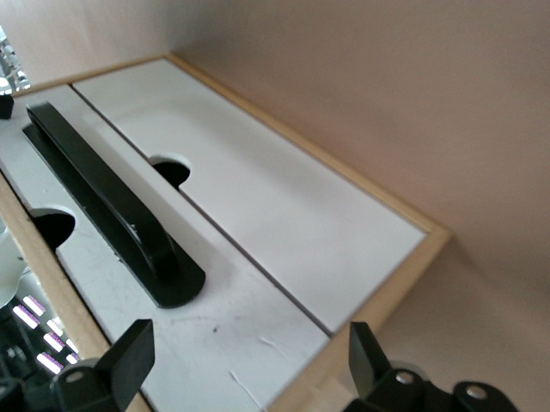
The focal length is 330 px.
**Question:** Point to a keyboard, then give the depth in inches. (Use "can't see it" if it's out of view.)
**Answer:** can't see it

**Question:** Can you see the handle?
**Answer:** yes

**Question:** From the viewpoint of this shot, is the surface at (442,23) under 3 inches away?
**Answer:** no

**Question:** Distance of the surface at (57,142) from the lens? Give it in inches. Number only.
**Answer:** 9.0

